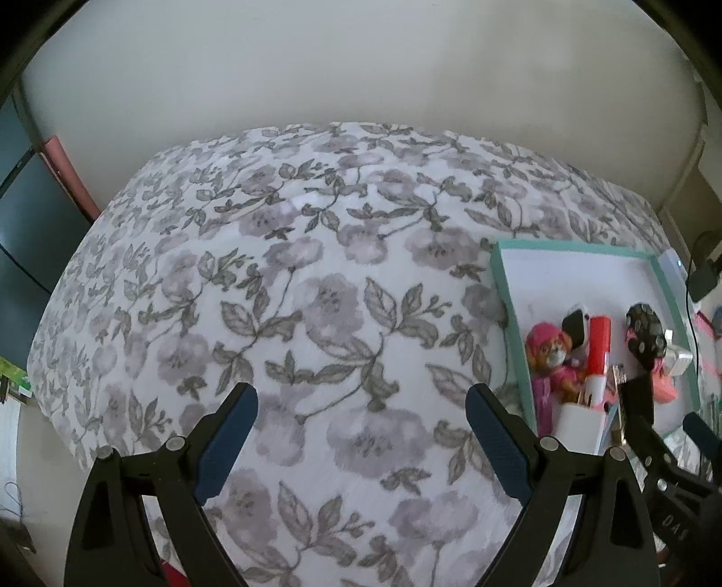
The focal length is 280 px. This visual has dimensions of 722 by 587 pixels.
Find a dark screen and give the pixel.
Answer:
[27,217]

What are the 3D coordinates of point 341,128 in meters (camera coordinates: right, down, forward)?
(-0.032, -0.323, 0.417)

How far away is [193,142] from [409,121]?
518 millimetres

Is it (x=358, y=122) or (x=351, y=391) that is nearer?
(x=351, y=391)

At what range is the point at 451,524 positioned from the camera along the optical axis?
15.4cm

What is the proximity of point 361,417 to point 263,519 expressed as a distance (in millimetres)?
119

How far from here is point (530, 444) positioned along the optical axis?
6.5 centimetres

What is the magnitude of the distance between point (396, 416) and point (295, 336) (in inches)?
4.33

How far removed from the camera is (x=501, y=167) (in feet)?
1.103

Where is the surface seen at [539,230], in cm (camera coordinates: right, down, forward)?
(21.8, -9.7, 27.6)

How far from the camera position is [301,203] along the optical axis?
318 millimetres

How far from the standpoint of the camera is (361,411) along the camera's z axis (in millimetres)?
205

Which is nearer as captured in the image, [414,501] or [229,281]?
[414,501]

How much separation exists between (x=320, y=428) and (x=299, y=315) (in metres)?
0.102

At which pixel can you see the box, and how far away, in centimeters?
[506, 289], 21.6 centimeters

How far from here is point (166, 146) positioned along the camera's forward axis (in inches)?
21.28

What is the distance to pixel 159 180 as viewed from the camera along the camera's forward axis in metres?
0.437

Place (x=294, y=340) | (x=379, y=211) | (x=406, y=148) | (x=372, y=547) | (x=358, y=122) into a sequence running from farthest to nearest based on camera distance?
(x=358, y=122)
(x=406, y=148)
(x=379, y=211)
(x=294, y=340)
(x=372, y=547)

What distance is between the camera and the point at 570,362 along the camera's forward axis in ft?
0.574
